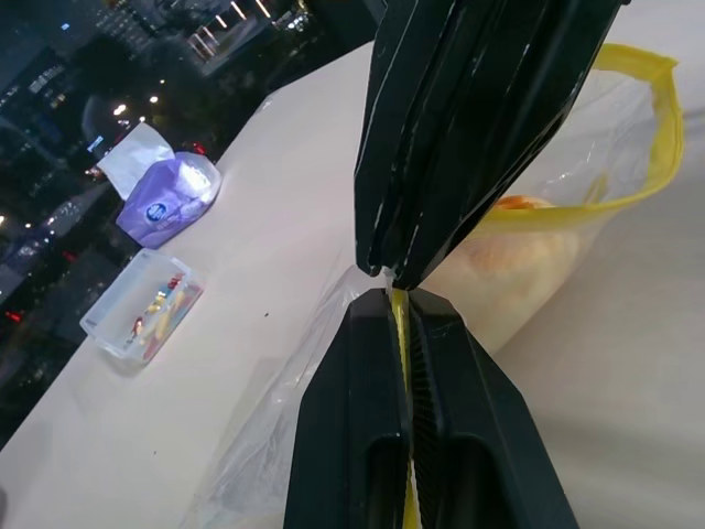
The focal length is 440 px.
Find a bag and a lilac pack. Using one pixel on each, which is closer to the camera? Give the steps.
Bag: at (530, 256), depth ≈ 16.4 cm
Lilac pack: at (177, 187), depth ≈ 55.1 cm
Depths: 16.4 < 55.1
Closer: bag
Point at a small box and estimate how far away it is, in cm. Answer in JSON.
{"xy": [136, 314], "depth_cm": 45.5}
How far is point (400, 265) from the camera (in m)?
0.09
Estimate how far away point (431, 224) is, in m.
0.08
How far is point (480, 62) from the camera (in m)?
0.07
